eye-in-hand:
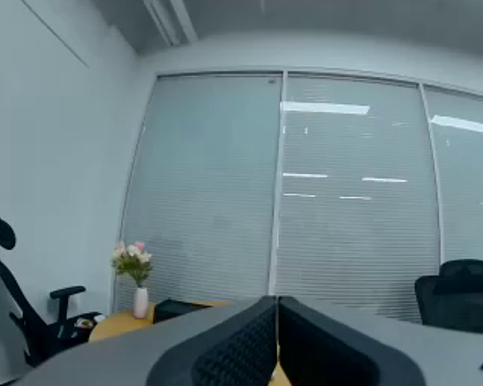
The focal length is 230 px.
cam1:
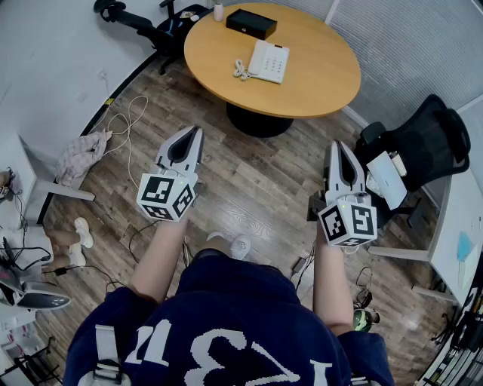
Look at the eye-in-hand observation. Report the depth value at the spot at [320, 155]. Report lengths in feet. about 4.8ft
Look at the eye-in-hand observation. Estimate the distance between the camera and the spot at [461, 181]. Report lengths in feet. about 3.9ft
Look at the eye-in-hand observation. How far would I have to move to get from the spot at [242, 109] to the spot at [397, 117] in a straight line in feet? about 3.8ft
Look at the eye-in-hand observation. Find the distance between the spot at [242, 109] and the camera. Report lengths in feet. about 5.4ft
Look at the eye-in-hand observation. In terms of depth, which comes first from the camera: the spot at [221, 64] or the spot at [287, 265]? the spot at [287, 265]
